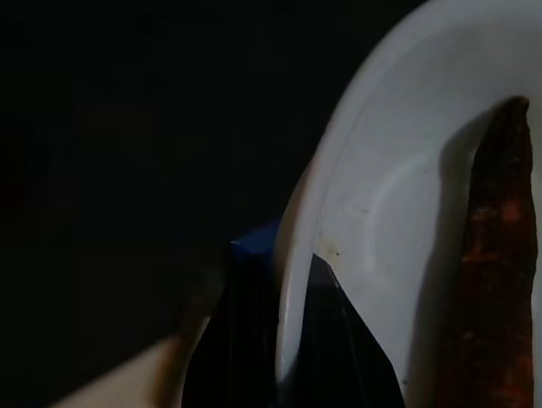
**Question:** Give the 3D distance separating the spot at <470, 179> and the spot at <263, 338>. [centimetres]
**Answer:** 9.2 centimeters.

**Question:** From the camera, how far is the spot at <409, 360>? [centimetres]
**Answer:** 13.8 centimeters.

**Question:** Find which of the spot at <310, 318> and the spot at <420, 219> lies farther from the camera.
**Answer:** The spot at <420, 219>.

